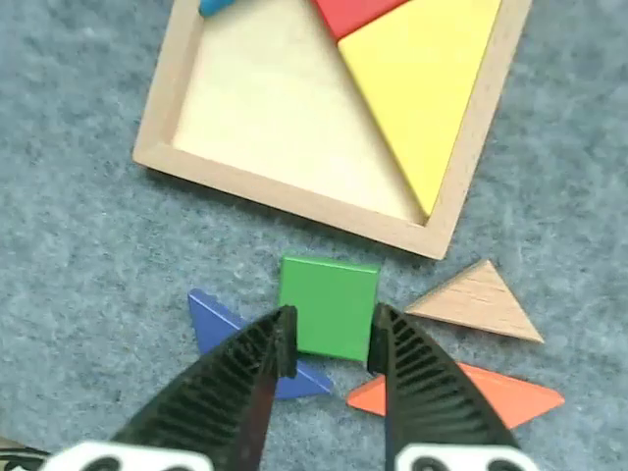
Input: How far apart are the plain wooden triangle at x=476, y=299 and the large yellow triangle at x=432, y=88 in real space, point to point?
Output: Looks like 74 mm.
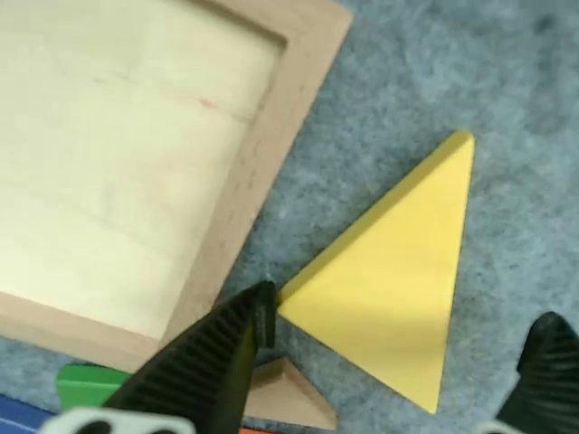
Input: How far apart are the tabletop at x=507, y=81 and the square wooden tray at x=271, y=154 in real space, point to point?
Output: Looks like 55 mm.
